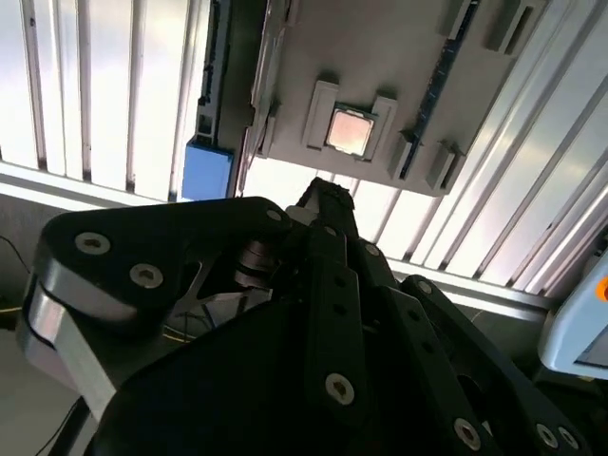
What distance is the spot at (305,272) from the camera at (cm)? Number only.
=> 9.7
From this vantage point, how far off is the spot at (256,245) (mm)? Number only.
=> 108
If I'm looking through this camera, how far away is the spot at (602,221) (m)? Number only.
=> 0.358
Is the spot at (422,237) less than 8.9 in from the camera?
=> no
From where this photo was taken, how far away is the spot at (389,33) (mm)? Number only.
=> 271
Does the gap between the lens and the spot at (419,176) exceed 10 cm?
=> yes
